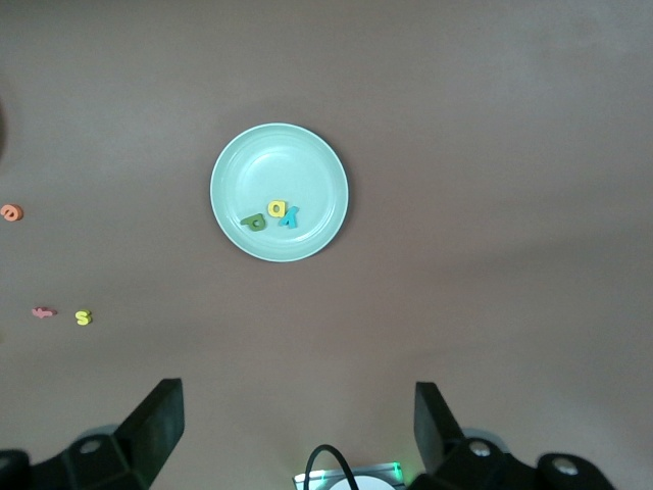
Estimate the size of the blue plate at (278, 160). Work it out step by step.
True span ≈ 19.7 cm
Edge pixels: (279, 124), (279, 261)
Apparent span = 261 - 124 = 137 px
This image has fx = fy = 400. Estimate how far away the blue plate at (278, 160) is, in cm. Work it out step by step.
Depth = focal length * true span / apparent span = 400 * 19.7 / 137 = 57.5 cm
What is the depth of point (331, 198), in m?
0.576
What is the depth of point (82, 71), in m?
0.554
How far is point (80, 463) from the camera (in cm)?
9.8
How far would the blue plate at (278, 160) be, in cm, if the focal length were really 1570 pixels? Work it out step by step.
Depth = focal length * true span / apparent span = 1570 * 19.7 / 137 = 225.8 cm
